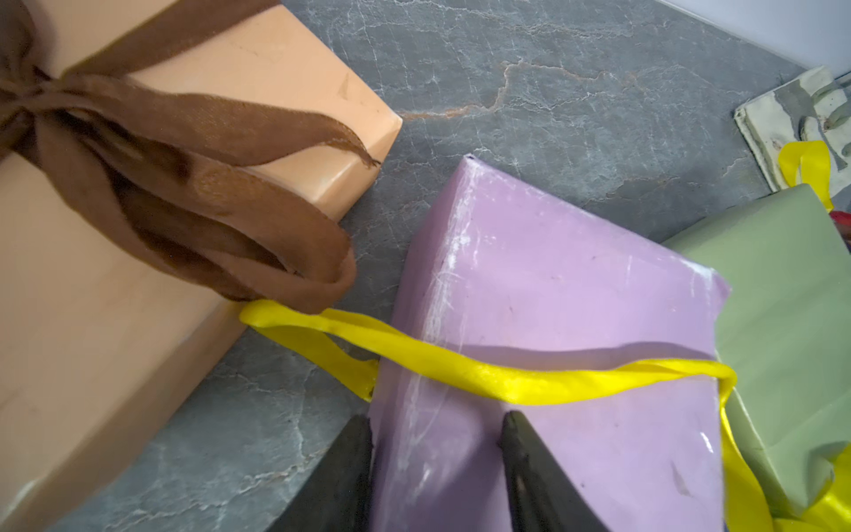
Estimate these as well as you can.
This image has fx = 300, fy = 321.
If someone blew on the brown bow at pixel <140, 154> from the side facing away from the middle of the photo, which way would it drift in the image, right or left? right
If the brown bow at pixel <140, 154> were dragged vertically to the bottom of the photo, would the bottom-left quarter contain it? yes
